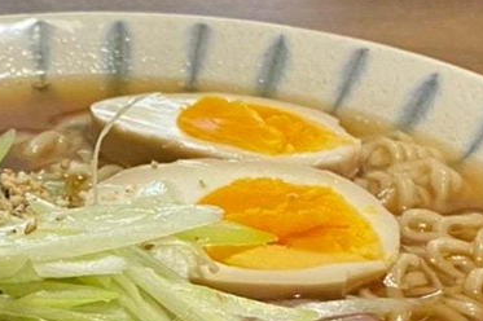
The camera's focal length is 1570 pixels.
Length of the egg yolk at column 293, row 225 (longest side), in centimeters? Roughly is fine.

My estimate is 4 cm.

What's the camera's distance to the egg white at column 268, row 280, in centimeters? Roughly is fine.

Depth: 31 cm.

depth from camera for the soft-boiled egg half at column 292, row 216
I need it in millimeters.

The camera is 329 mm from the soft-boiled egg half at column 292, row 216.

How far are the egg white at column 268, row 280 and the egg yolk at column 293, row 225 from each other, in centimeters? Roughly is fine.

~2 cm

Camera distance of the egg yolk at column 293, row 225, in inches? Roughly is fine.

Looks like 13 in.

